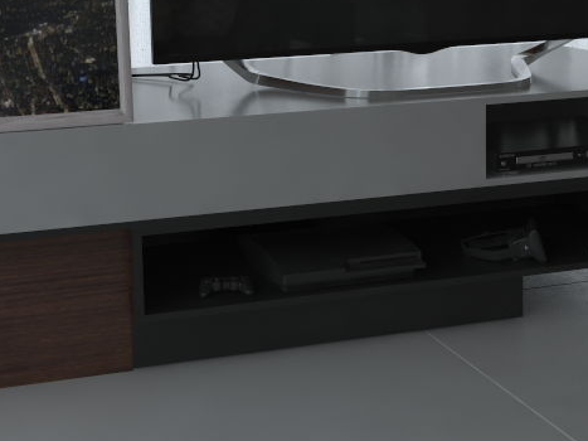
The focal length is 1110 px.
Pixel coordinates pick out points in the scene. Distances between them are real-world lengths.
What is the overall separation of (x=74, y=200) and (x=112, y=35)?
32cm

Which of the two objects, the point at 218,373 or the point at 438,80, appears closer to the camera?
the point at 218,373

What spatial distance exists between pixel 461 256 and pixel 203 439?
829 millimetres

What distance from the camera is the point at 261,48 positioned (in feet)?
7.68

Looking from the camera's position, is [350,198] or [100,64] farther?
[350,198]

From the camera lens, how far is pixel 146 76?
268 cm

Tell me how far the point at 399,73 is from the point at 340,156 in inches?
21.5

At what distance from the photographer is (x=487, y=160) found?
7.88 feet

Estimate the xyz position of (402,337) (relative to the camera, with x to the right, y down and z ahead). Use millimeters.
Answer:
(225, 239, 2431)

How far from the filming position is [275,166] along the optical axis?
2.19 metres

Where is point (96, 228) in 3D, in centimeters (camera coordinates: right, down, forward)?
(-37, 2, 210)

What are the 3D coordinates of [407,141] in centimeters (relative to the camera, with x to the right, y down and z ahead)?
(23, -16, 228)

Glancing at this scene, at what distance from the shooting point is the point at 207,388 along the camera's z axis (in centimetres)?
217

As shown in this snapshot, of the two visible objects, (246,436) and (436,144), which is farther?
(436,144)

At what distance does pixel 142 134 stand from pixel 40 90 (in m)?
0.21

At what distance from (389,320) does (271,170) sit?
0.45 metres

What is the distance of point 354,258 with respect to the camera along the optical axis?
2.33 metres

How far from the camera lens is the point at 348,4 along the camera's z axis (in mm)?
2386

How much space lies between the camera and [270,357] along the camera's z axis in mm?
2324

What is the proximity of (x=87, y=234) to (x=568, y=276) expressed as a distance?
1259mm

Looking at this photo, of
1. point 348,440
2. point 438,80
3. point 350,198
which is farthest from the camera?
point 438,80

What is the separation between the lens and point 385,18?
2425mm

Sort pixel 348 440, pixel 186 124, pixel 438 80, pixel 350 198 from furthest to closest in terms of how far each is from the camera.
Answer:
pixel 438 80, pixel 350 198, pixel 186 124, pixel 348 440
